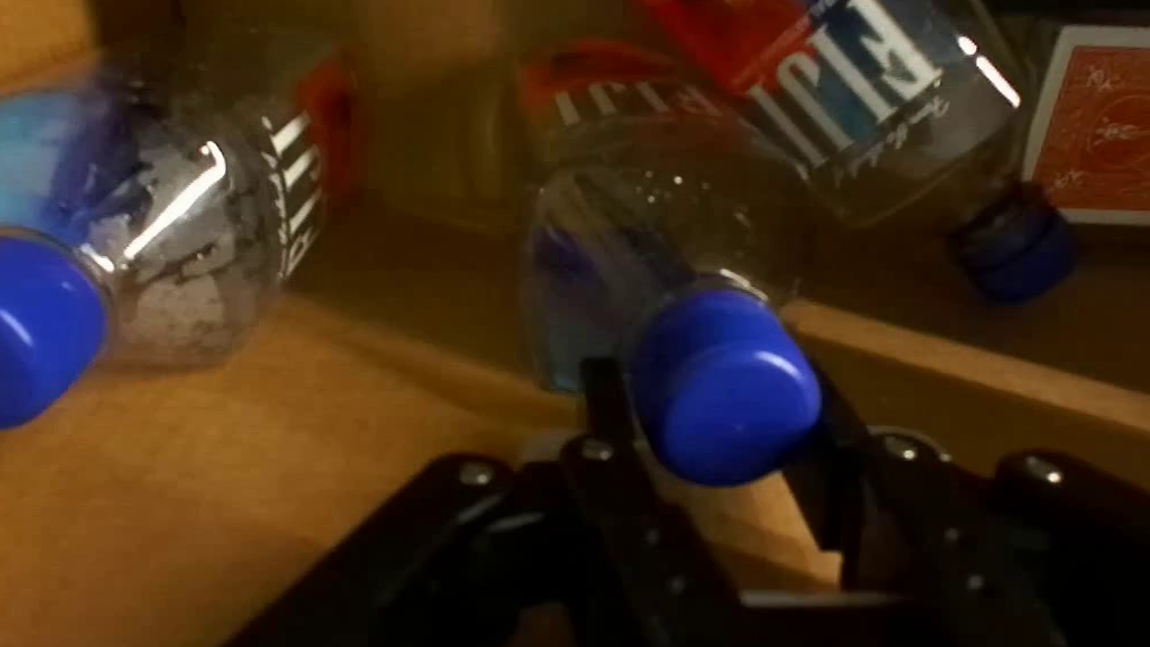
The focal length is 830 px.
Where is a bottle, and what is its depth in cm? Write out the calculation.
Pixel: (153, 179)
Opposite edges: (66, 70), (159, 365)
Size in the image = √((159 - 66)² + (365 - 70)²) = 309 px
Physical size ≈ 6.6 cm
Depth = focal length × physical size / size in the image = 830 × 6.6 / 309 = 17.7 cm
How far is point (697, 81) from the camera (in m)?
0.215
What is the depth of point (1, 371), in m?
0.136
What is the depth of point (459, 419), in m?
0.190
